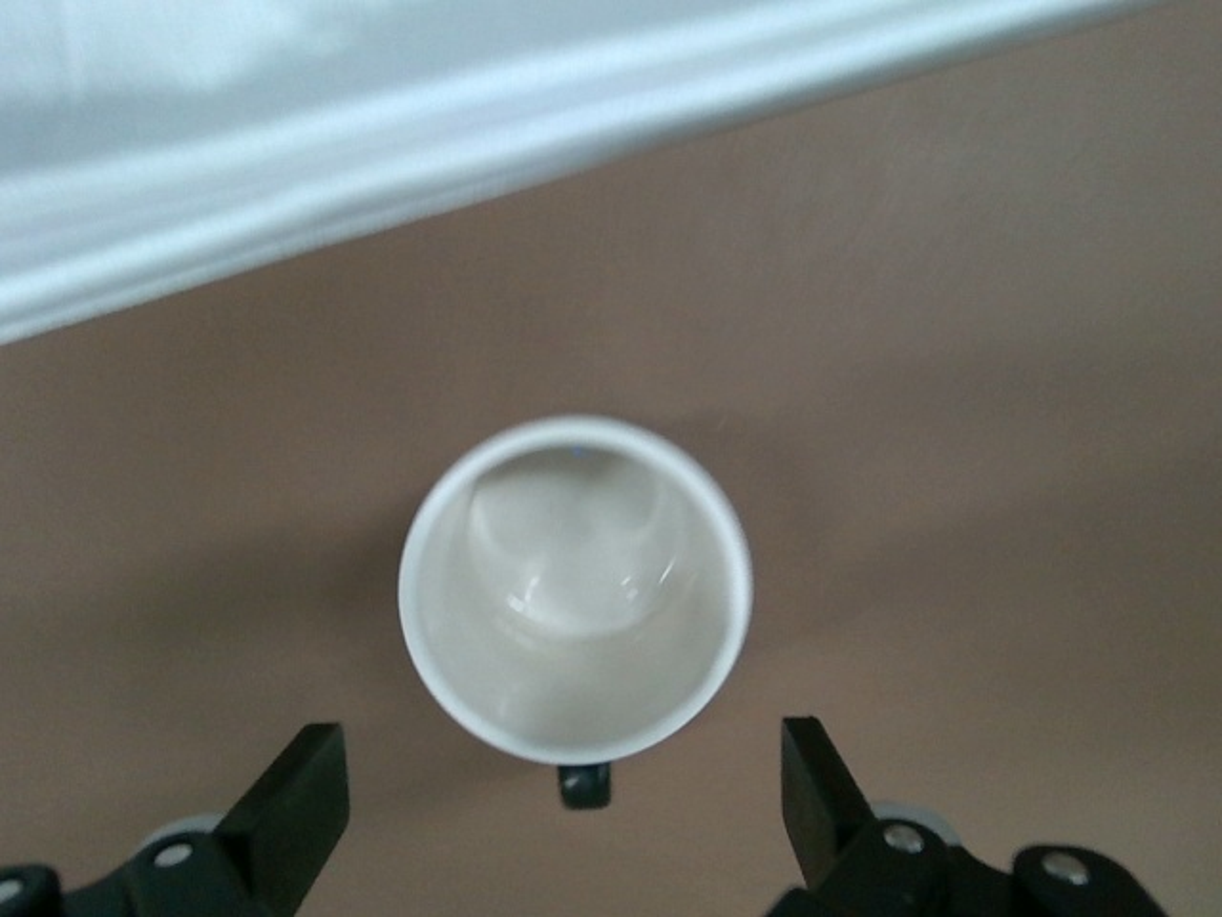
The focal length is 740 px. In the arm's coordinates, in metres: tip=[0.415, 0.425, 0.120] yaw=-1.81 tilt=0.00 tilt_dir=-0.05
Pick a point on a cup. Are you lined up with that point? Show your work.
Cup: at (575, 574)
Spot straight below the gripper: (583, 589)
Error right in the image ≈ -0.002 m
Error up in the image ≈ 0.006 m
Image right, in the arm's axes = (cos(yaw), sin(yaw)) = (cos(-1.81), sin(-1.81)) = (-0.237, -0.972)
Image up, in the arm's axes = (-sin(yaw), cos(yaw)) = (0.972, -0.237)
Move = error right × image right + error up × image up = -0.002 × (-0.237, -0.972) + 0.006 × (0.972, -0.237) = (0.006, 0.001) m
Target = tip + move = (0.415, 0.425) + (0.006, 0.001) = (0.421, 0.426) m
Length of the move = √(0.006² + 0.001²) = 0.006 m
Lined up (within 0.02 m)? 0.006 < 0.02, so yes
